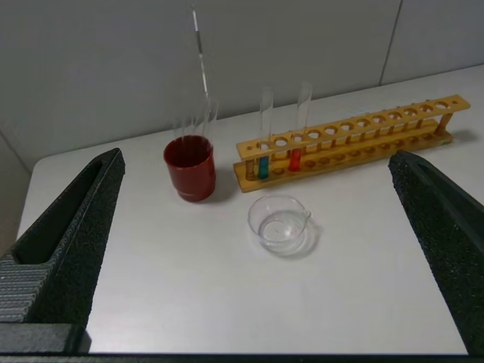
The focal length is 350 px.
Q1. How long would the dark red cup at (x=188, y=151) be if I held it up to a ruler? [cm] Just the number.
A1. 11.0

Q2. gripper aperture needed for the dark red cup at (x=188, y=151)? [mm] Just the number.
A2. 73

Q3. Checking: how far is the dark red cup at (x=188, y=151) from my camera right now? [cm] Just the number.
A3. 59.0

